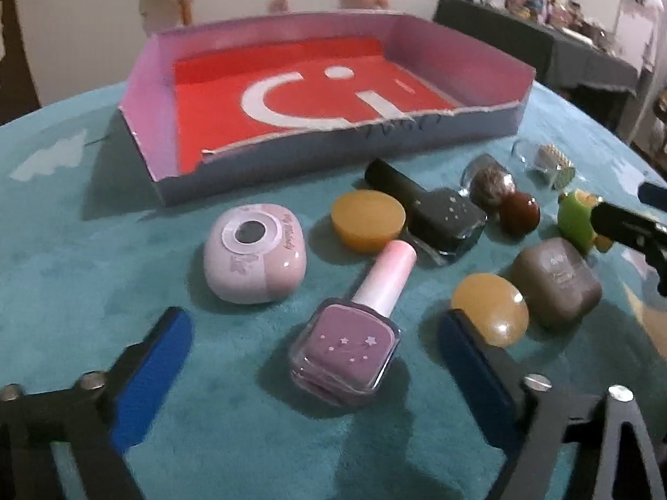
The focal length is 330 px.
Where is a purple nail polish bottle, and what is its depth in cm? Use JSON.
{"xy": [341, 356], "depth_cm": 10.5}
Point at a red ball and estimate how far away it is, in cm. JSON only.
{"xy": [518, 210], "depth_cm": 16.3}
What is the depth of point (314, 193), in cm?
19.6
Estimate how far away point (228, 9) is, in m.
1.060
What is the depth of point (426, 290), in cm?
14.8
